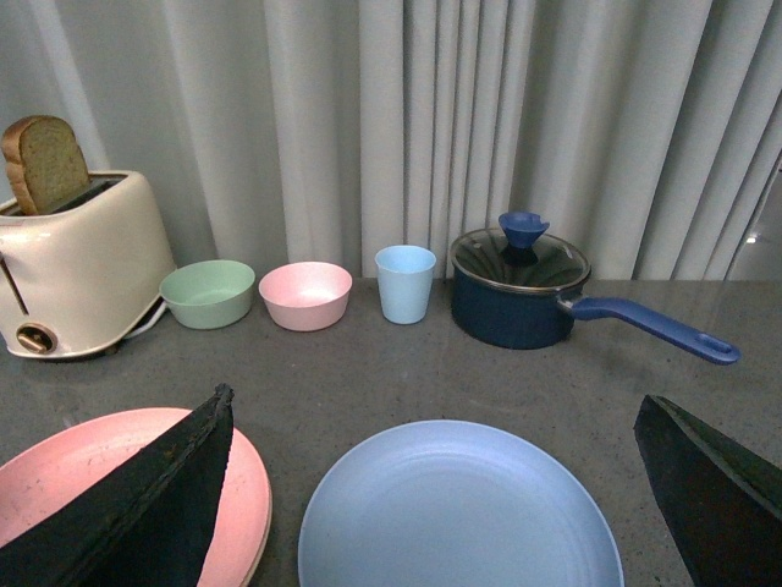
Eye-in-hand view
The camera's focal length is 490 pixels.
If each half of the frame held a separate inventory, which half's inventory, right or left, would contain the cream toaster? Left
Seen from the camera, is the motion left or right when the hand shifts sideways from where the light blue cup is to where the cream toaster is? Left
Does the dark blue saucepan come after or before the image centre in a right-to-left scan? Before
